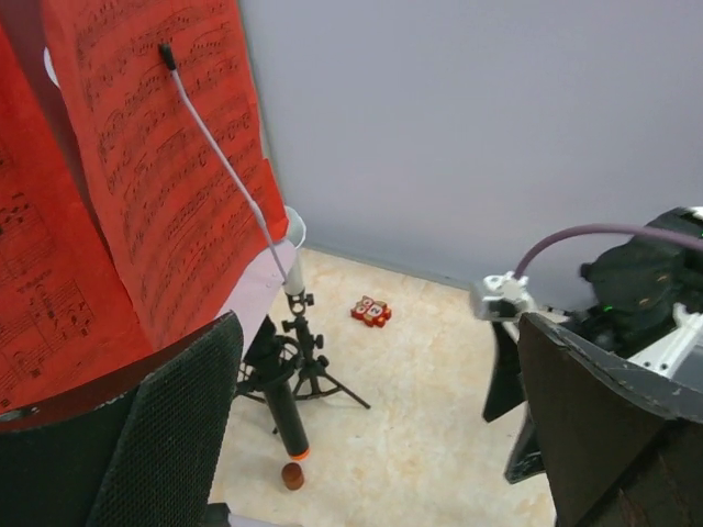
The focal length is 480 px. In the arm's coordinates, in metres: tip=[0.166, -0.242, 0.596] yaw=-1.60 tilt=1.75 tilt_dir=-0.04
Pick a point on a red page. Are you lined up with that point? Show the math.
Red page: pixel (24, 324)
Going straight down, the gripper lands: below the picture
Error right in the picture: about -0.139 m
Error up in the picture: about 0.022 m
Picture right, in the arm's axes = (cos(yaw), sin(yaw)) = (cos(-1.60), sin(-1.60)) = (-0.029, -1.000)
Picture up, in the arm's axes = (-sin(yaw), cos(yaw)) = (1.000, -0.029)
Move = error right * picture right + error up * picture up = -0.139 * (-0.029, -1.000) + 0.022 * (1.000, -0.029) = (0.026, 0.138) m
Target = tip + move = (0.166, -0.242) + (0.026, 0.138) = (0.192, -0.104) m
Distance to move = sqrt(0.026^2 + 0.138^2) = 0.140 m
Lined up (within 0.02 m)? 0.140 >= 0.02, so no
